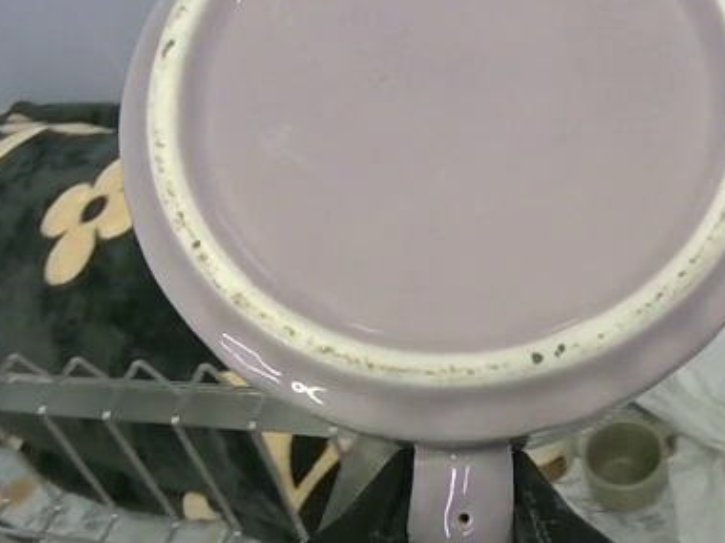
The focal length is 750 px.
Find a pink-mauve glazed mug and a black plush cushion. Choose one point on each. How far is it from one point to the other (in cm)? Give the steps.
Pink-mauve glazed mug: pixel (462, 157), depth ≈ 10.8 cm
Black plush cushion: pixel (12, 256), depth ≈ 60.1 cm
Difference across the image ≈ 37.4 cm
Depth difference = 60.1 - 10.8 = 49.3 cm
Straight-line distance = sqrt(difference across the image^2 + depth difference^2) = sqrt(37.4^2 + 49.3^2) = 61.9 cm
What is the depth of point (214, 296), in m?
0.100
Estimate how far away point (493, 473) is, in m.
0.109
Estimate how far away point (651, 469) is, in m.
0.587
